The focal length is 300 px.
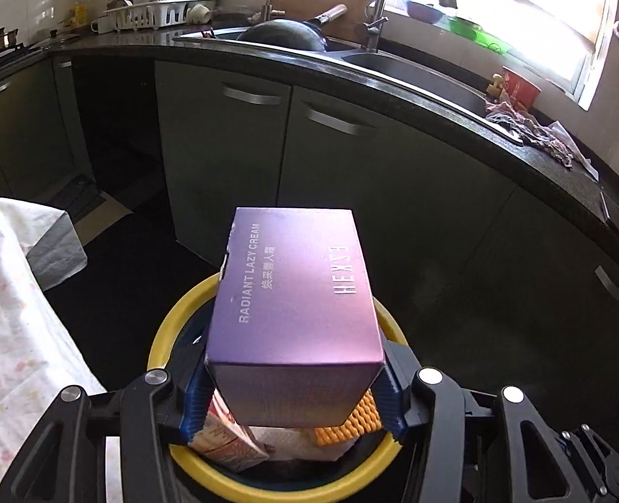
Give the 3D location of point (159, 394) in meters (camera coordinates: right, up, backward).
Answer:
(-0.040, -0.040, -0.068)

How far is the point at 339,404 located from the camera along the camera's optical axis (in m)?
0.11

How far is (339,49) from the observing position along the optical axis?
65.2cm

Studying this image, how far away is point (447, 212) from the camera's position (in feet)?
1.54

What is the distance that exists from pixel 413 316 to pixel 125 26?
1.47 m

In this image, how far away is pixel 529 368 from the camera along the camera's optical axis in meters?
0.57

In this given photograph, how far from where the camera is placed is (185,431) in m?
0.06

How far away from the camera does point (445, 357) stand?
700mm

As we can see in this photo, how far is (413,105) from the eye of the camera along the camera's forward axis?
1.256 feet

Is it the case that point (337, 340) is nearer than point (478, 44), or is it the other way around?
point (337, 340)

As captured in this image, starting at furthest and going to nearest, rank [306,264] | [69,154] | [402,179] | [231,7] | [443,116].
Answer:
1. [69,154]
2. [231,7]
3. [402,179]
4. [443,116]
5. [306,264]

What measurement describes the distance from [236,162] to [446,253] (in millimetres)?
487

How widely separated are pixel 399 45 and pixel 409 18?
106mm

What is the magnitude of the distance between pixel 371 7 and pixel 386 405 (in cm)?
101.8

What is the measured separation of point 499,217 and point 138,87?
2.945 ft

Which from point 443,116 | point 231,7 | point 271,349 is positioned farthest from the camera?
point 231,7

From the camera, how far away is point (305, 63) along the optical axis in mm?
437

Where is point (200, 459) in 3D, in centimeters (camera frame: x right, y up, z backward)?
(-8.0, -15.9, -17.5)

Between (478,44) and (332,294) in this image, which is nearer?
(332,294)

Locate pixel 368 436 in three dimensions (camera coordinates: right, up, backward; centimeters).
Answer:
(5.9, -17.3, -23.8)

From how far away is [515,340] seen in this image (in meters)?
0.54

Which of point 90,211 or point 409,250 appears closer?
point 409,250

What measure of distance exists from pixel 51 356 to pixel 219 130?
0.57 meters
